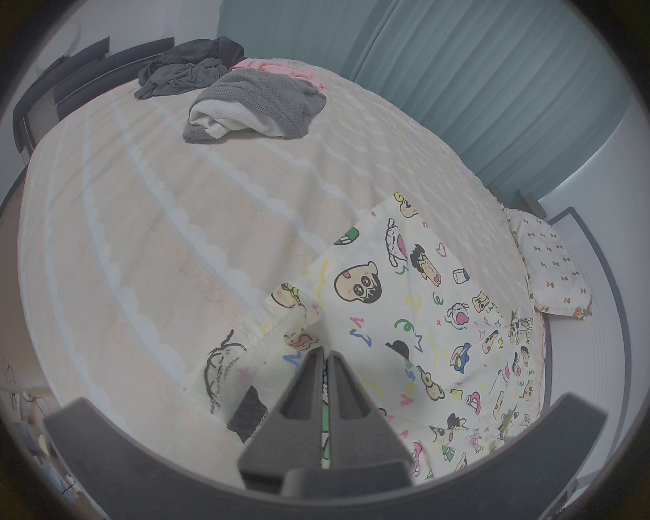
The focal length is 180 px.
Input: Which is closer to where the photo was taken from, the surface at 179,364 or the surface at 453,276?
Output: The surface at 179,364.
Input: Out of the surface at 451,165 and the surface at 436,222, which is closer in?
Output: The surface at 436,222.
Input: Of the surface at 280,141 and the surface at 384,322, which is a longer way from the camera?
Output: The surface at 280,141.
